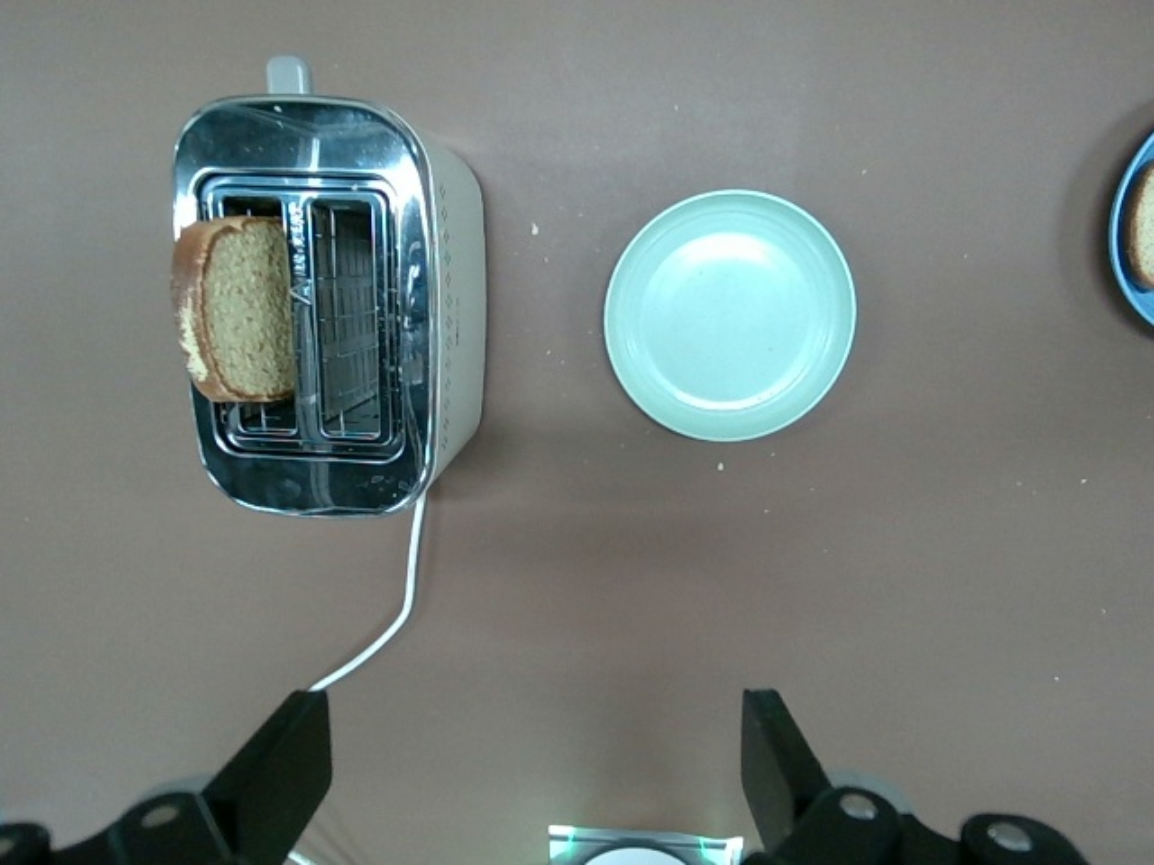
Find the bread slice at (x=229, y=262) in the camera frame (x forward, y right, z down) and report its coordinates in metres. (0.379, -0.193, -0.097)
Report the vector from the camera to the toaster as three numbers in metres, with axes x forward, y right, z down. (0.392, -0.115, -0.131)
